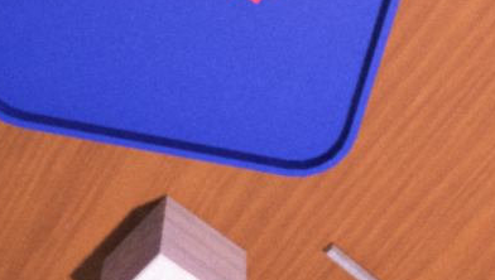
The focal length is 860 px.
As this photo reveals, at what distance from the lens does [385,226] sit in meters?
0.43

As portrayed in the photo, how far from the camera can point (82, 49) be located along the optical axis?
1.262 ft

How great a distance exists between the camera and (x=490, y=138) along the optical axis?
1.351 ft

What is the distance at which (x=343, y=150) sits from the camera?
400 millimetres

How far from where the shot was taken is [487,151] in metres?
0.41

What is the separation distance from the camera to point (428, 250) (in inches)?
17.39

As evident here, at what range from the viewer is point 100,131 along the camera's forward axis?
1.303ft

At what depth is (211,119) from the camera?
402mm

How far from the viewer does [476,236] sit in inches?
17.25
